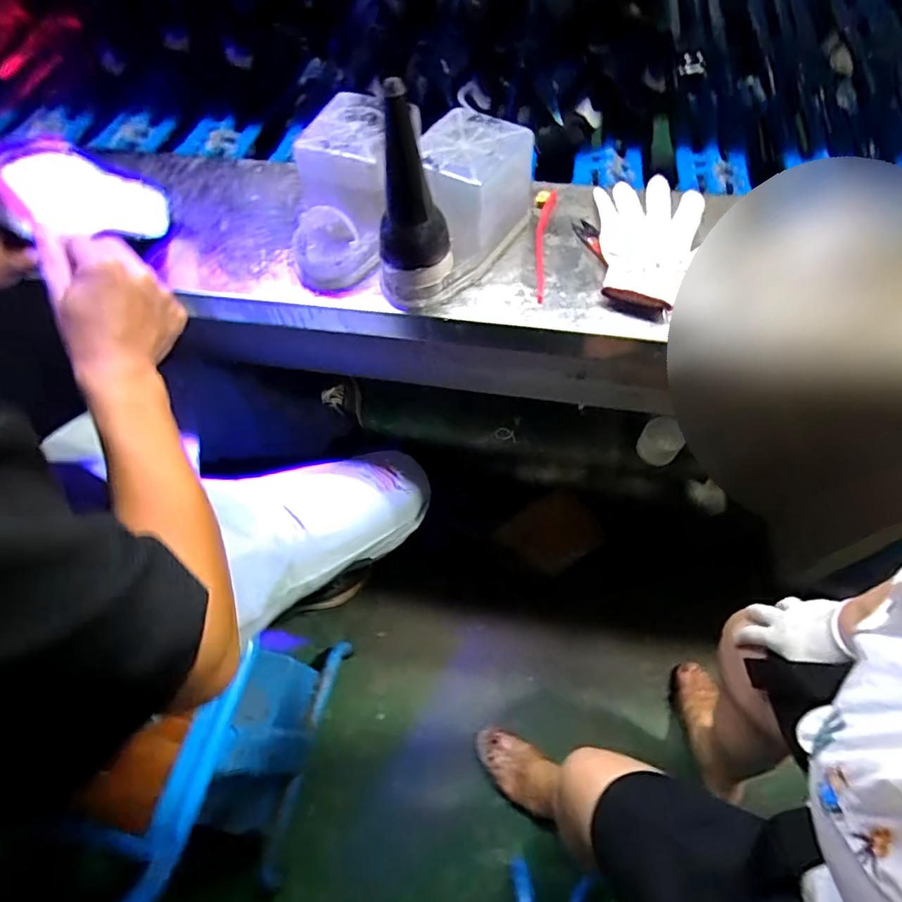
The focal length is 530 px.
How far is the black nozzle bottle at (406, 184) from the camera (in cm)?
47.6
